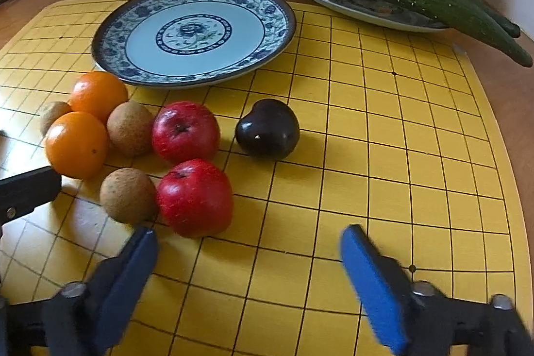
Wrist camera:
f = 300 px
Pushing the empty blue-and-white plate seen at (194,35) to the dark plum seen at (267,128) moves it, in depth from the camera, closer
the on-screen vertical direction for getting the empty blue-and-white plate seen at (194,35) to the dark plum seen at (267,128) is down
